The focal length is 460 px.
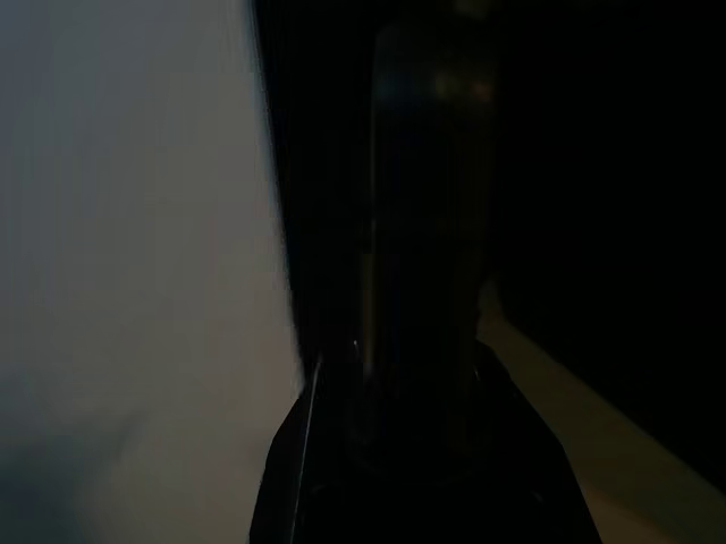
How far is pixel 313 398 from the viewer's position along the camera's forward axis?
7.6 cm

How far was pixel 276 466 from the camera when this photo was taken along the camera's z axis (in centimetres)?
6.8

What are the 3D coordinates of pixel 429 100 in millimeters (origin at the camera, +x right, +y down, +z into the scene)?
(7, -19, 52)

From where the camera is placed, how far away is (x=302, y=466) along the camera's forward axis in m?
0.066

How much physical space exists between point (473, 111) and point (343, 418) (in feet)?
0.161

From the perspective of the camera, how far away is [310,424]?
72 millimetres

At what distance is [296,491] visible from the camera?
63 millimetres

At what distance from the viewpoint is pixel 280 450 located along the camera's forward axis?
70 millimetres

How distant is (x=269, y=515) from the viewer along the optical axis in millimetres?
62

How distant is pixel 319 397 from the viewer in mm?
77

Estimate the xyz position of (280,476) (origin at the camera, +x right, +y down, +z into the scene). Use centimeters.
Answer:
(-1.2, 3.0, 6.6)

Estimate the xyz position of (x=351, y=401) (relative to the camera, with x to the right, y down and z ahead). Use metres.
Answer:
(-0.002, 0.022, 0.075)

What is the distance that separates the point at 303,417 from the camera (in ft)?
0.241
